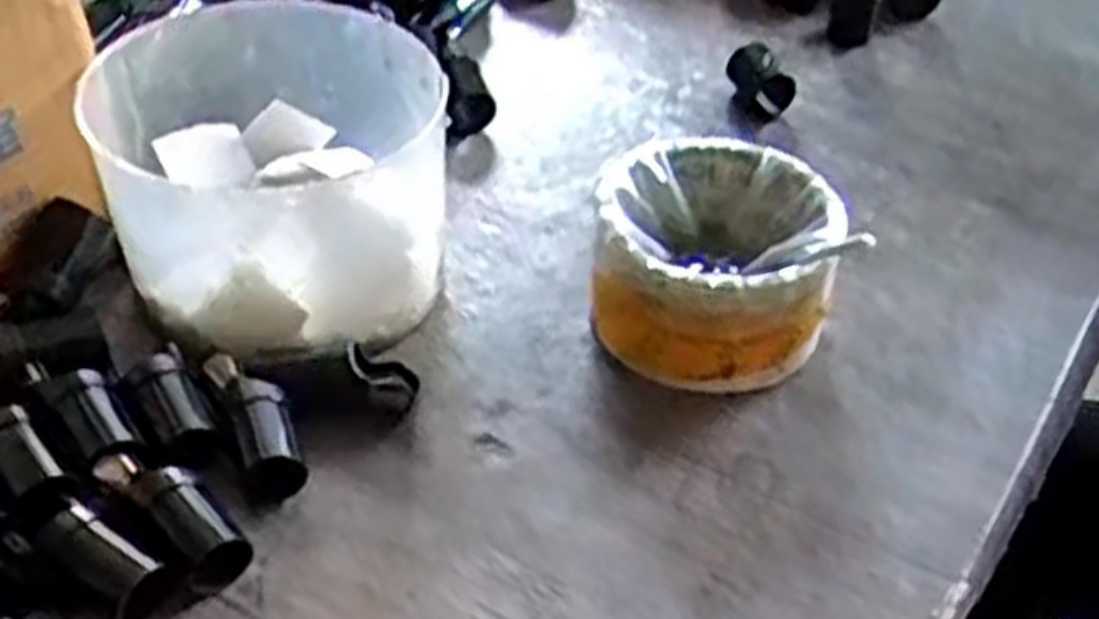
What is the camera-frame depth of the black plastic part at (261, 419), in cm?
38.8
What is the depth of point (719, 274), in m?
0.417
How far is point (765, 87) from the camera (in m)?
0.560
